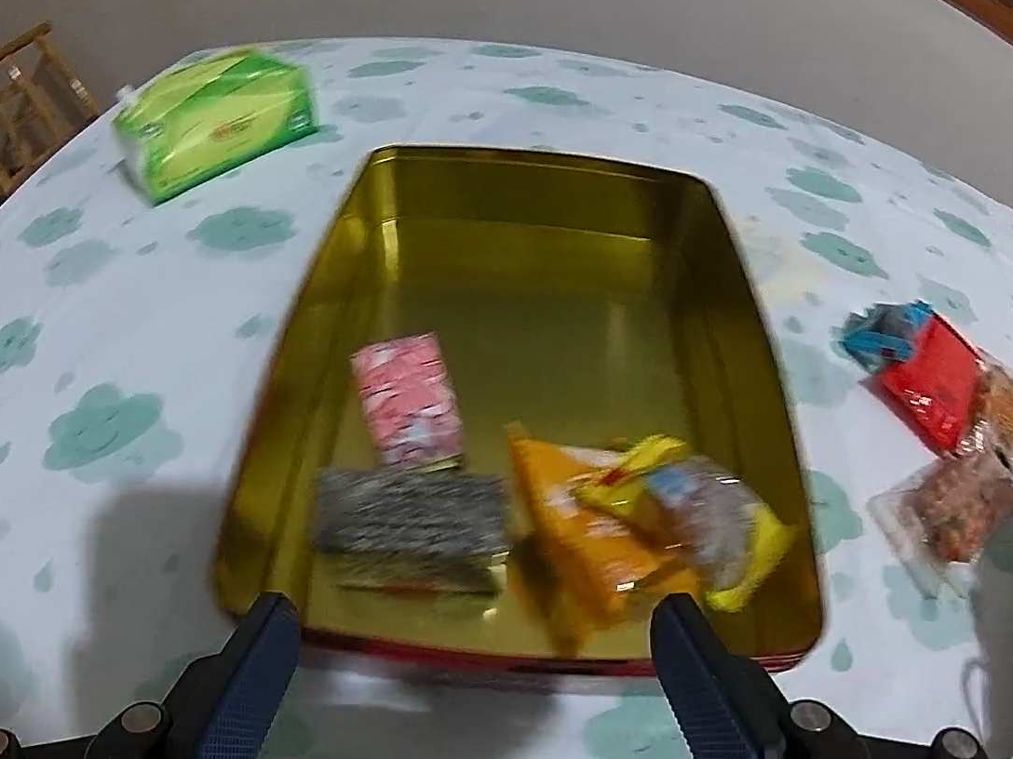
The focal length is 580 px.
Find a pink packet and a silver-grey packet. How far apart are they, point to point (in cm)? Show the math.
Pink packet: at (409, 398), depth: about 20.1 cm
Silver-grey packet: at (411, 526), depth: about 16.4 cm
Difference across the image: about 4.1 cm
Depth difference = 20.1 - 16.4 = 3.7 cm
Total distance = sqrt(difference across the image^2 + depth difference^2) = sqrt(4.1^2 + 3.7^2) = 5.5 cm
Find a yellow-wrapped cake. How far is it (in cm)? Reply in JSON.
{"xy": [702, 522], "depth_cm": 15.2}
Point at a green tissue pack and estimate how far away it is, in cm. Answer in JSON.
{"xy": [218, 122], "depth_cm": 30.7}
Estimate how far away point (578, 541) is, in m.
0.16
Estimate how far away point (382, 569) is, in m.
0.17
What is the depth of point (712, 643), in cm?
8.9
